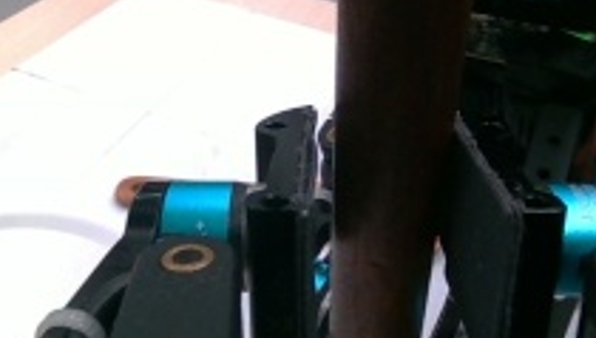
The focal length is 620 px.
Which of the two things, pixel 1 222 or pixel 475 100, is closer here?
pixel 475 100

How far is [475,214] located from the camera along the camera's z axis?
0.077 meters

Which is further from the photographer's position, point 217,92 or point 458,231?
point 217,92

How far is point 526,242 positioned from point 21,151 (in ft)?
1.409

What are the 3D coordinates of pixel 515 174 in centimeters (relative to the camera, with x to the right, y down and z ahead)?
(2.7, 0.1, 7.4)

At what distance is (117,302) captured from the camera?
7.2 centimetres

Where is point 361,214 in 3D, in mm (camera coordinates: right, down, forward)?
(9, 6, 87)

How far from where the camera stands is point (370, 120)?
0.256 feet

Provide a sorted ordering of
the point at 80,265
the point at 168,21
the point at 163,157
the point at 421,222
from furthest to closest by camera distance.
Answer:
the point at 168,21 > the point at 163,157 > the point at 80,265 > the point at 421,222

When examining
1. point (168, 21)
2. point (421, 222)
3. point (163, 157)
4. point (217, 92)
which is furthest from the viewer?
point (168, 21)

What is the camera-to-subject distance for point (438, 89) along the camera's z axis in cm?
7.6

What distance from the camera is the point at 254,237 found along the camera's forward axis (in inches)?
3.12

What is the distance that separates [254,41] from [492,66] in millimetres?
437

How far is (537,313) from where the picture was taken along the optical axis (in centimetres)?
7.2

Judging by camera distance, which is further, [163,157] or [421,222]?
[163,157]

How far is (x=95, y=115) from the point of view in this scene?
1.559ft

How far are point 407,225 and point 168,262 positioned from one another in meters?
0.034

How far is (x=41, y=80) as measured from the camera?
50.0 cm

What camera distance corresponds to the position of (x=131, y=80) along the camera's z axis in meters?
0.510

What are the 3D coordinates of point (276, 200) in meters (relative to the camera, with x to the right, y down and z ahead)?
(-0.003, 0.004, 0.079)

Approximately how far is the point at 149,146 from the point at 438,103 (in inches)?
15.61

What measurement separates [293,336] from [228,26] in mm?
533
